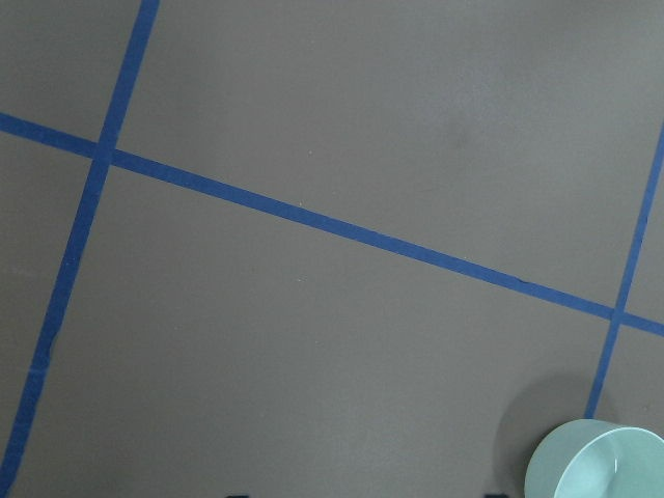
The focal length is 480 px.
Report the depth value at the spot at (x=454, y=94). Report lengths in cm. 34 cm
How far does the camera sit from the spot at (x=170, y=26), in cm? 29 cm
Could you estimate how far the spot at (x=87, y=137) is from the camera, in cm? 29 cm
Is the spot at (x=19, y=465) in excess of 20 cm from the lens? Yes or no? yes
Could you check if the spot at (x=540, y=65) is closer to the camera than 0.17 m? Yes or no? no
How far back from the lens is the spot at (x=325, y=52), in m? 0.32 m
